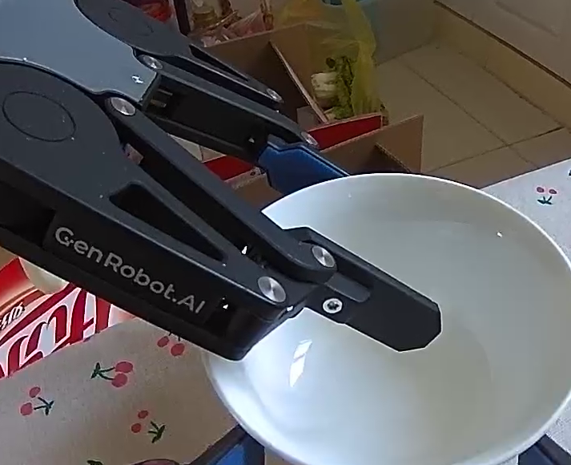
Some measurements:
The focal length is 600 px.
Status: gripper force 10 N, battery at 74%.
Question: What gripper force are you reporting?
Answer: The gripper force is 10 N.

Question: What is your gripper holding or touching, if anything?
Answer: A white bowl

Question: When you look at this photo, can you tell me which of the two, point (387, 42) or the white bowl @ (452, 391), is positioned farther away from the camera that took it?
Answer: point (387, 42)

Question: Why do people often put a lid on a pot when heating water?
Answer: A lid keeps the heat in, so the water boils sooner.

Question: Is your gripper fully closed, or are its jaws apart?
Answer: Open, with the jaws apart around the bowl's rim

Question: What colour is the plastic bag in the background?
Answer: Yellow

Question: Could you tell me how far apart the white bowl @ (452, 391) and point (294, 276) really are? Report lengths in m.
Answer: 0.059

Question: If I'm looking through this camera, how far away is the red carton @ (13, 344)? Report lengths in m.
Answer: 0.433

